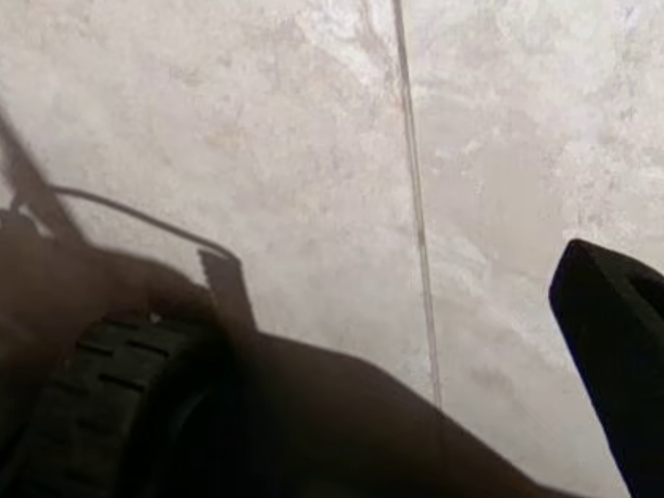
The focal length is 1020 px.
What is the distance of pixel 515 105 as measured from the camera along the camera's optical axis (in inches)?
14.52

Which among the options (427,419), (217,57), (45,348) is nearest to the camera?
(217,57)

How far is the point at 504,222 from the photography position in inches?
16.20

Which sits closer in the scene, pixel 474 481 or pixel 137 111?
pixel 137 111

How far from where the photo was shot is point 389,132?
1.304ft

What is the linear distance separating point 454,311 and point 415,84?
0.123m

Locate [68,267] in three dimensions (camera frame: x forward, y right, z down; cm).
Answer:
(56.4, -15.1, 1.0)

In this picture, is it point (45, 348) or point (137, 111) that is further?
point (45, 348)

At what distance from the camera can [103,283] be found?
1.843 ft

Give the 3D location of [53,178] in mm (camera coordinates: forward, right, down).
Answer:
(503, -142, -36)

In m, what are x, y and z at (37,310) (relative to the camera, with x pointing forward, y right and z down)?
(0.619, -0.186, 0.038)

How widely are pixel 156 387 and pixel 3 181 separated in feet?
0.473

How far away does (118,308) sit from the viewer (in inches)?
22.71

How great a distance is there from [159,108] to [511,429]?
228 mm

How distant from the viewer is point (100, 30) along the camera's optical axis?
41.2cm

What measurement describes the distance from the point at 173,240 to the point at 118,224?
31 millimetres

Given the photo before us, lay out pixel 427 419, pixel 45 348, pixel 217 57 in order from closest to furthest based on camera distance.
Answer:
pixel 217 57
pixel 427 419
pixel 45 348

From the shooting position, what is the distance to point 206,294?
528mm

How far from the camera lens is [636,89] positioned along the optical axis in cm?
34.7

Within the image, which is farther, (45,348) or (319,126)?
(45,348)

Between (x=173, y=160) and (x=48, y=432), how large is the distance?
144 millimetres

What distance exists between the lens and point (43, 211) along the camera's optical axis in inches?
20.92

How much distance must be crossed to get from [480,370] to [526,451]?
6.1cm
